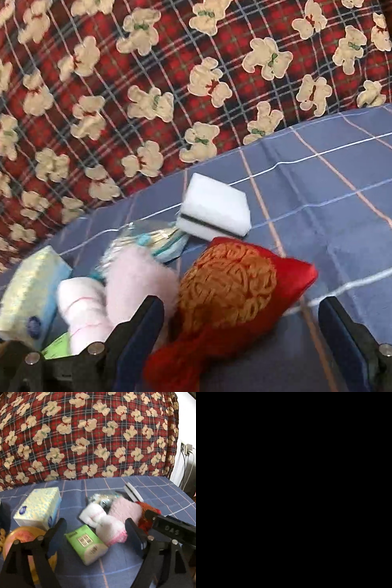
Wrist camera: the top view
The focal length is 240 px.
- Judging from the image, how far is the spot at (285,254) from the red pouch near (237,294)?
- 6.7 cm
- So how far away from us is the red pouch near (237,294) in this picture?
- 12.4 cm
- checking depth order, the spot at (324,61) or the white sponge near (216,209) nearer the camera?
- The white sponge near (216,209)
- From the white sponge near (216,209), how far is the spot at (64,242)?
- 33.9 cm
